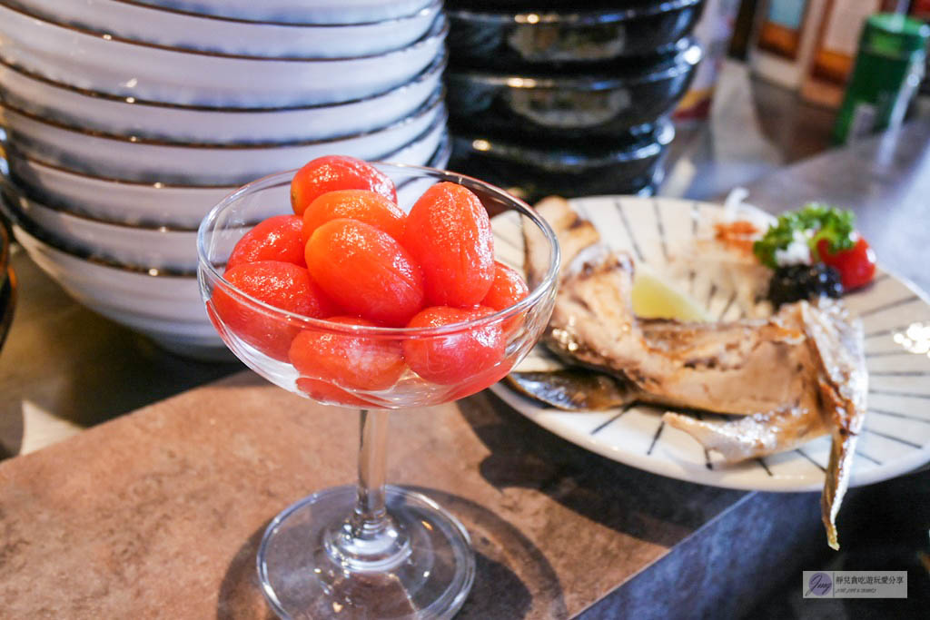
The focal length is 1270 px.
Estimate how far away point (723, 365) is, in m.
0.416
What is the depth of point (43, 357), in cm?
46.0
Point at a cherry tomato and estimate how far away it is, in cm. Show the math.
Position in the image: (272, 294)
Edges: (214, 307), (331, 300)
Span in pixels = sqrt((331 - 214)**2 + (307 - 300)**2) = 117 px
True span ~ 3.0 cm
Depth = focal length * true span / span in pixels = 1270 * 3.0 / 117 = 32.6 cm
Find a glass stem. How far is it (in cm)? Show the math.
Position in the image: (370, 509)
Edges: (365, 571), (375, 411)
Span in pixels = sqrt((375 - 365)**2 + (571 - 411)**2) = 160 px
True span ~ 4.8 cm
Depth = focal length * true span / span in pixels = 1270 * 4.8 / 160 = 38.1 cm
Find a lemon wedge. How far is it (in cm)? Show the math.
Position in the image: (663, 300)
Edges: (633, 284), (711, 319)
Span in pixels = sqrt((711 - 633)**2 + (319 - 284)**2) = 85 px
True span ~ 3.2 cm
Depth = focal length * true span / span in pixels = 1270 * 3.2 / 85 = 47.8 cm
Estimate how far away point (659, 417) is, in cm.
41.2
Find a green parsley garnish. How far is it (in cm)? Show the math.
Position in the image: (810, 228)
Edges: (752, 245), (855, 219)
Span in pixels = sqrt((855 - 752)**2 + (245 - 219)**2) = 106 px
True span ~ 4.2 cm
Depth = focal length * true span / span in pixels = 1270 * 4.2 / 106 = 50.3 cm
